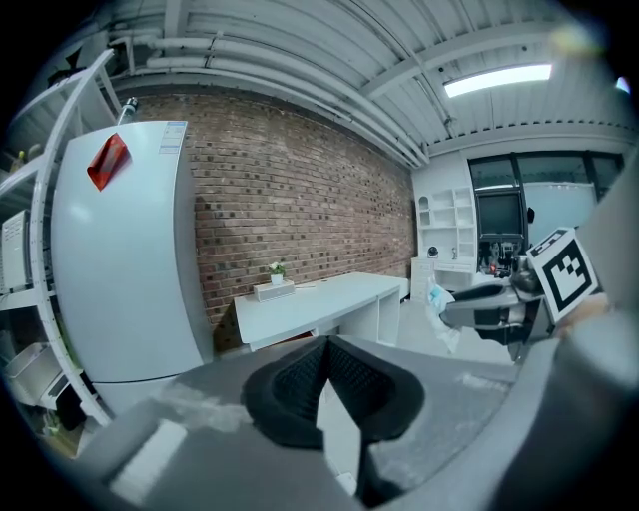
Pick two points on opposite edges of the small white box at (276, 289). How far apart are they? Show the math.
Actual size ≈ 24.9 cm
Edges: (255, 294), (294, 286)
Size in pixels = √((294 - 255)² + (294 - 286)²) = 40 px
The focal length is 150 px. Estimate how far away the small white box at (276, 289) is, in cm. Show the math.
Distance = focal length × actual size / size in pixels = 150 × 24.9 / 40 = 93.4 cm
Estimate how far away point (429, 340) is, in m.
1.27
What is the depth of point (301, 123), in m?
1.16
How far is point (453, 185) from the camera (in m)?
2.02
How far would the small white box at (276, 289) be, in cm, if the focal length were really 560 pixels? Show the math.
Distance = focal length × actual size / size in pixels = 560 × 24.9 / 40 = 348.6 cm
